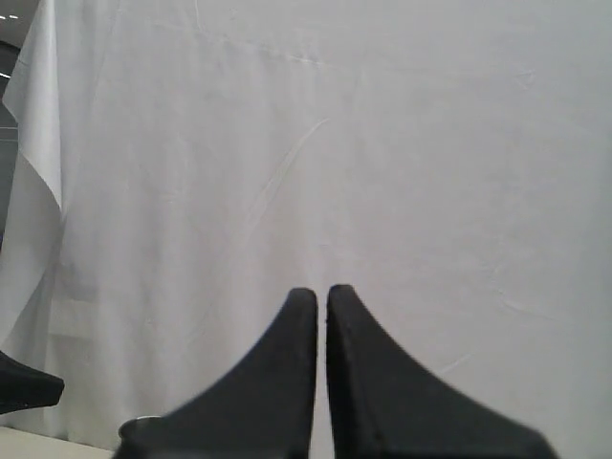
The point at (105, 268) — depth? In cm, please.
93.3 cm
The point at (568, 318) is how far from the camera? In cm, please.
76.7 cm
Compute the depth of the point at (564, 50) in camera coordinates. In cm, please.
75.8 cm
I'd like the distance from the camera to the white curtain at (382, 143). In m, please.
0.811 m
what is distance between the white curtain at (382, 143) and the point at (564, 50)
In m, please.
0.317 m
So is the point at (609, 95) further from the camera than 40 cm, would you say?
yes
